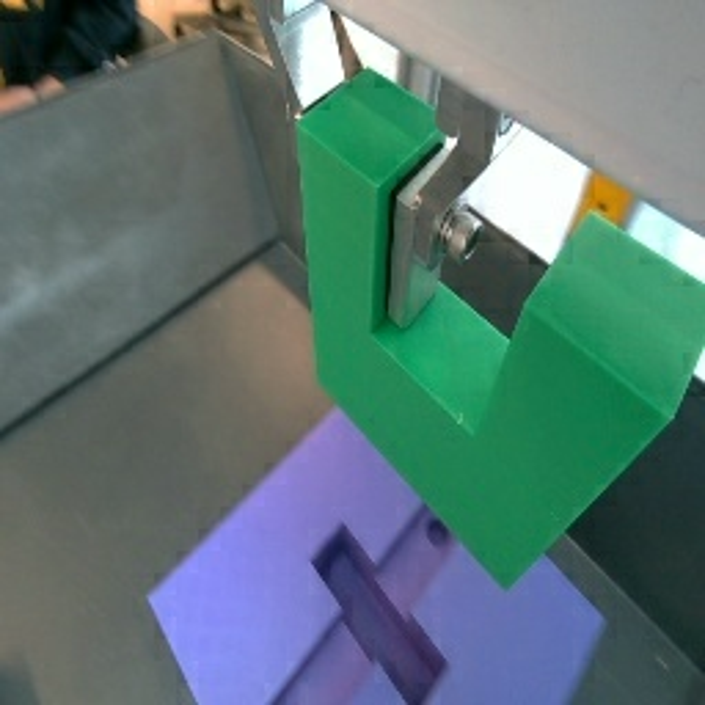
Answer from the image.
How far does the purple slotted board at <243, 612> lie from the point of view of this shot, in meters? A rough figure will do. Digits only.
0.30
